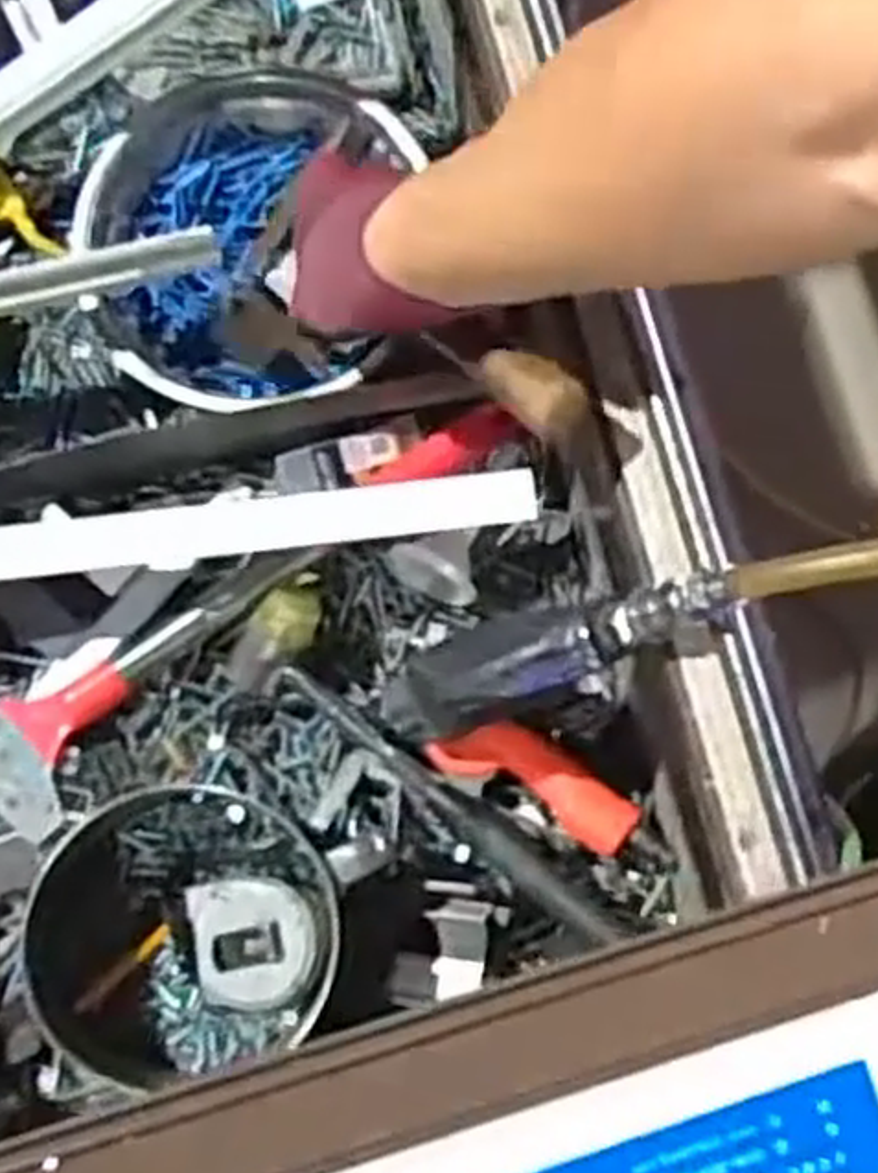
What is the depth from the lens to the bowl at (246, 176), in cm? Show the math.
Edges: (92, 167), (423, 164)
Real span parallel to the image plane ≈ 19.1 cm
Span in the image = √((423 - 92)² + (167 - 164)²) = 331 px
Focal length ≈ 1330 px
Distance from the camera = focal length · real span / span in the image = 1330 · 19.1 / 331 = 76.7 cm
